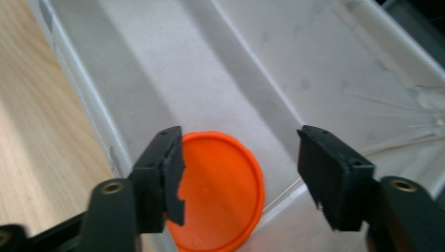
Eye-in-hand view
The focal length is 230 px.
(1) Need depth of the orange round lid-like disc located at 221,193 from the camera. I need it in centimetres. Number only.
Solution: 29.5
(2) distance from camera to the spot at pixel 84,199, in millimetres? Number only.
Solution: 261
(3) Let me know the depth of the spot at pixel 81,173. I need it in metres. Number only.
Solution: 0.271
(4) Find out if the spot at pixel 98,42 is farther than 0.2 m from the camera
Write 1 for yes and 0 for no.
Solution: 1
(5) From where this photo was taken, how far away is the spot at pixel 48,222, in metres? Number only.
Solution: 0.244
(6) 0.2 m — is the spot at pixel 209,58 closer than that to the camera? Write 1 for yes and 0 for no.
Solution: 0
